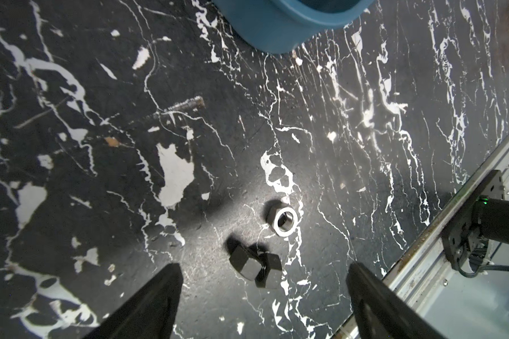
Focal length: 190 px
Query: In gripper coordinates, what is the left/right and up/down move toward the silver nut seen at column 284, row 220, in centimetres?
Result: 1.6 to the right, then 3.1 down
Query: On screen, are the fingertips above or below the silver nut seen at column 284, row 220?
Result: below
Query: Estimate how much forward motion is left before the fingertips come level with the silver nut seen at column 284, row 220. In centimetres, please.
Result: 7.0
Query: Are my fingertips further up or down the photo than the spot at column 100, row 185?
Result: down
